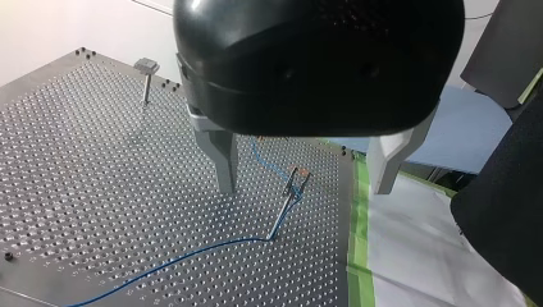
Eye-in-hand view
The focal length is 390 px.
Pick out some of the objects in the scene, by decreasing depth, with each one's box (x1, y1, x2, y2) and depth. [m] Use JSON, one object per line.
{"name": "green tape", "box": [517, 68, 543, 105], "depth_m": 1.313}
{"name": "small metal post", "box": [142, 74, 152, 105], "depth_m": 0.927}
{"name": "green tape", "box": [347, 159, 375, 307], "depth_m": 0.722}

